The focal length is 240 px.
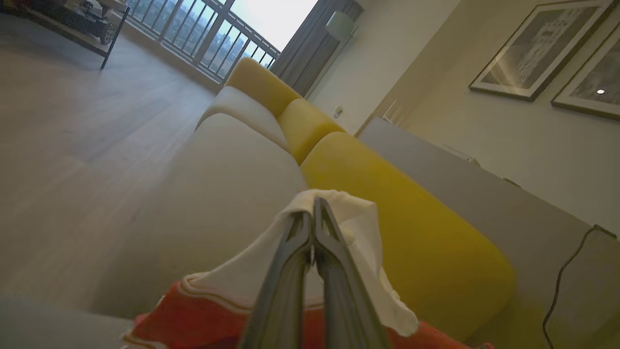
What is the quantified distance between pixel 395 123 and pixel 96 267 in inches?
71.36

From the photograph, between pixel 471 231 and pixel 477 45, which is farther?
pixel 477 45

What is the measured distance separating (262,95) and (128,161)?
5.589ft

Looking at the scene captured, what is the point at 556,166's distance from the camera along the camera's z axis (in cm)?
95.7

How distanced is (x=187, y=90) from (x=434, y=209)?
2.583m

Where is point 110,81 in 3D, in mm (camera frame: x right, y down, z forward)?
(-1296, -671, 1481)

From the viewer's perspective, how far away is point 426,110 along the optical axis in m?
1.729

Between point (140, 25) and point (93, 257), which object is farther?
point (140, 25)

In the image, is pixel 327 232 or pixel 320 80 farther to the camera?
pixel 320 80

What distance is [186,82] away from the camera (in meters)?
2.660

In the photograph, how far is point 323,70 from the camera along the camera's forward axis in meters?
3.270

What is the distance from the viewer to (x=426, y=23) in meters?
1.766

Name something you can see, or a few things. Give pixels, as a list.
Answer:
- garment (242, 277)

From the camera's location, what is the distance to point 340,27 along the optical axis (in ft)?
8.850

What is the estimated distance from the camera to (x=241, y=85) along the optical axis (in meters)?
2.413

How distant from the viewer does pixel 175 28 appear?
114.31 inches

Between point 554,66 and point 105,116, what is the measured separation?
226.8 centimetres

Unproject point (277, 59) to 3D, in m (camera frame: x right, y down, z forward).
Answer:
(-0.445, -1.682, 3.159)
